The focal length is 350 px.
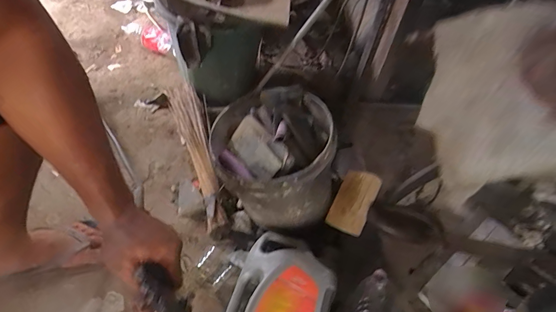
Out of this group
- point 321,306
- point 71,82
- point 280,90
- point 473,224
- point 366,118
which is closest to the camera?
point 71,82

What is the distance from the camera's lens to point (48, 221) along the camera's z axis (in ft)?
2.668

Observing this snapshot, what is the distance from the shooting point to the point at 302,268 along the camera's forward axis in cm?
67.8

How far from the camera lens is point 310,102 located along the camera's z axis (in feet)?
2.510

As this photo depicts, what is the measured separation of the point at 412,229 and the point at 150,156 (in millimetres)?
706

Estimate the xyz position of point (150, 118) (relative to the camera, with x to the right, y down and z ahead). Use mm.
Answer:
(-399, -116, 1085)

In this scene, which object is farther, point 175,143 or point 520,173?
point 175,143

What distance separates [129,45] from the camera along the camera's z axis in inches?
51.30

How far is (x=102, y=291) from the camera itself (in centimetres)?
71.3

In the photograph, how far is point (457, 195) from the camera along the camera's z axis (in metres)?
0.398

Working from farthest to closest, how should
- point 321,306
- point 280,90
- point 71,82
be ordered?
point 280,90
point 321,306
point 71,82

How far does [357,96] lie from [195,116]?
50.9 cm

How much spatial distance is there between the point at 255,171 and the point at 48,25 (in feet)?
1.383

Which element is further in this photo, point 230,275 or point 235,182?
point 230,275

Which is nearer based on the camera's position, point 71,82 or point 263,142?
point 71,82

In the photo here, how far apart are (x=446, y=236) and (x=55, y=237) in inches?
32.53

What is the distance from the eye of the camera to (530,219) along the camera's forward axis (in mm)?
813

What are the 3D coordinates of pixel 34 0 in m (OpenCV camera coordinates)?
(-0.241, -0.154, 0.343)

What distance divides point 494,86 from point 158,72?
111.2cm

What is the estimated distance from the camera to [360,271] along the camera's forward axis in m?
0.743

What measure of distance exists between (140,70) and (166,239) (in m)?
0.955

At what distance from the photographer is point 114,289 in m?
0.718

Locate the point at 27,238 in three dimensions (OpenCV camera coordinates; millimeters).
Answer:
(-479, 159, 666)
